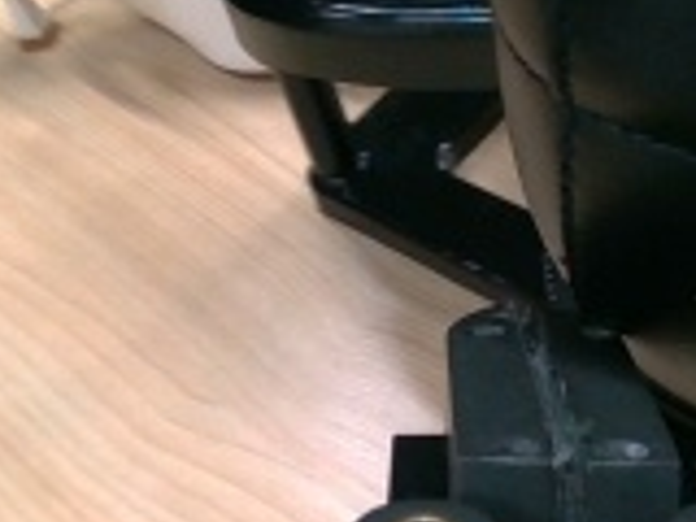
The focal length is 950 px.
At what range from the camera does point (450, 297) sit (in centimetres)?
29.5

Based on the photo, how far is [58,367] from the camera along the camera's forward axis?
1.059 ft

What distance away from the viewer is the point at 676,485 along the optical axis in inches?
3.00

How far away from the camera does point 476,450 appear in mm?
80

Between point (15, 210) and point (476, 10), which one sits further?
point (15, 210)

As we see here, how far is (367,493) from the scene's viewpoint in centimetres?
25.9

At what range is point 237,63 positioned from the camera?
388mm

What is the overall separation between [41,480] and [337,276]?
11.1cm

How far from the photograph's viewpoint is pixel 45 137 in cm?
40.7

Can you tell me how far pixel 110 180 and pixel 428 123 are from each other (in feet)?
0.422

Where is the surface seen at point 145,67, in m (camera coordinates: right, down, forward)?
(-0.084, -0.081, 0.419)

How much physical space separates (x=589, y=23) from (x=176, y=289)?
279mm

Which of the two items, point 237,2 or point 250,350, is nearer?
point 237,2

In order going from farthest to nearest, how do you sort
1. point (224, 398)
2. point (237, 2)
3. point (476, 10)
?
point (224, 398), point (237, 2), point (476, 10)

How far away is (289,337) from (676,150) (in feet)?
0.800

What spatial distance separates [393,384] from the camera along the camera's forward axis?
28.0cm

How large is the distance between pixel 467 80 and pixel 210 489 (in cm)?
14.0

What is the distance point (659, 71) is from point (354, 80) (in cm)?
16.7

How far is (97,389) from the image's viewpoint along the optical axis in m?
0.312

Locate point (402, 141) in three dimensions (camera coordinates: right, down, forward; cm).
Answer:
(2.0, -4.0, 32.7)

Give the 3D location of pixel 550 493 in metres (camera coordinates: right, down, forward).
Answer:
(0.017, 0.020, 0.078)

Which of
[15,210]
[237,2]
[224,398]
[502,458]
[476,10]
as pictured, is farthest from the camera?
[15,210]

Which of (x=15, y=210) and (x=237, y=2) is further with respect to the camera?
(x=15, y=210)
